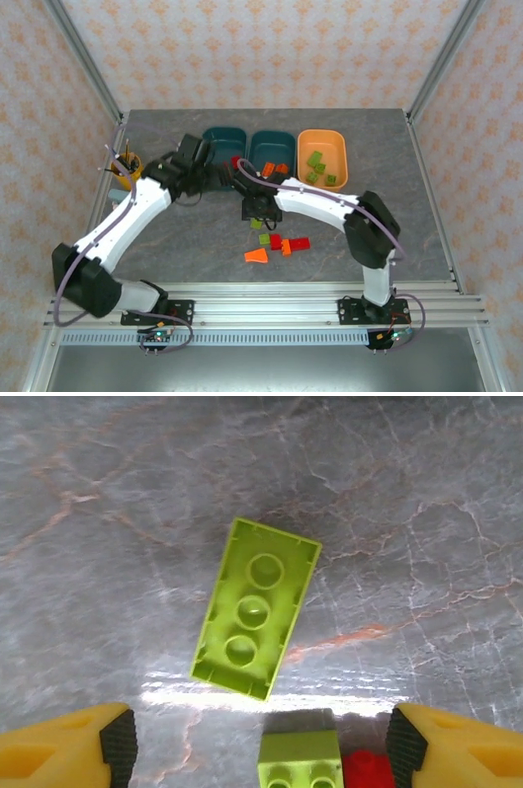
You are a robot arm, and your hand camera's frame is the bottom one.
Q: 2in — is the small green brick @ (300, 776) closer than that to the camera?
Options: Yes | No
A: No
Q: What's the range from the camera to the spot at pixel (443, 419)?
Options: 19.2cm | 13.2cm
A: 13.2cm
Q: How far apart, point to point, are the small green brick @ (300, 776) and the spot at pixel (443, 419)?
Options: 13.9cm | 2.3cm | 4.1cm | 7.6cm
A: 13.9cm
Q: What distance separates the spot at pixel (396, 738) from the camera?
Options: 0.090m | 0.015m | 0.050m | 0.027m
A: 0.090m
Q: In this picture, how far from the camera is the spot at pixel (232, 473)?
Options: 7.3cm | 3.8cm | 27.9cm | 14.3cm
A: 14.3cm
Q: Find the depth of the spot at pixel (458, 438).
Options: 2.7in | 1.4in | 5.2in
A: 5.2in
